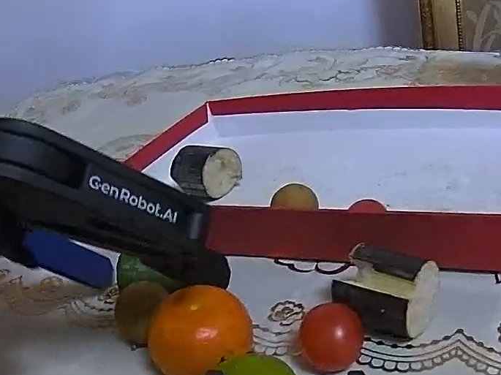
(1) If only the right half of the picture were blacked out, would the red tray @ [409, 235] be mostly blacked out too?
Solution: yes
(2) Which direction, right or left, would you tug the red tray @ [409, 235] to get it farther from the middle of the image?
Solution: right
